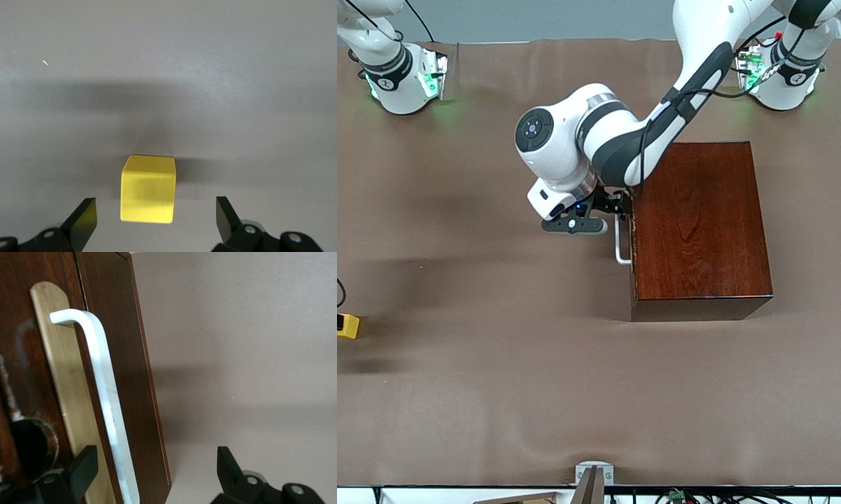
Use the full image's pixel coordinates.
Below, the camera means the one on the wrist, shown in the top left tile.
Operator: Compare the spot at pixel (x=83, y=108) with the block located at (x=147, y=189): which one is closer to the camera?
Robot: block located at (x=147, y=189)
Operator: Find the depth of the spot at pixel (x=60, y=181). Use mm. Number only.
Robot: 226
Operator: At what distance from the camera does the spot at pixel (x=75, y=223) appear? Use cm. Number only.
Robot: 11.6
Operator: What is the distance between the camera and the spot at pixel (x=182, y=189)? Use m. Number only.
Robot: 0.233
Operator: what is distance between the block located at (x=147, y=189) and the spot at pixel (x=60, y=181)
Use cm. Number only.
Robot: 11.2
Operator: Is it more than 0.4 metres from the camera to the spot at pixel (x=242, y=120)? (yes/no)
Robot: No
